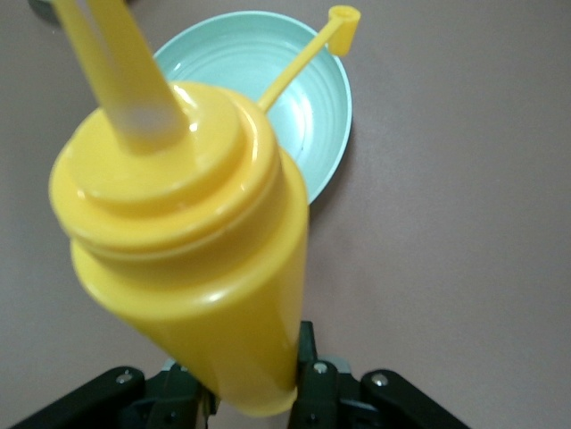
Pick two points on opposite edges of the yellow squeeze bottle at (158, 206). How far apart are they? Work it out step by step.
Actual size: about 4.3 cm
Edges: (52, 204), (307, 210)
Size in pixels = sqrt((307 - 52)^2 + (210 - 204)^2) = 255 px
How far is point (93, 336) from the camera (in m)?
0.29
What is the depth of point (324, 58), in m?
0.27
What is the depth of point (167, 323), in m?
0.06
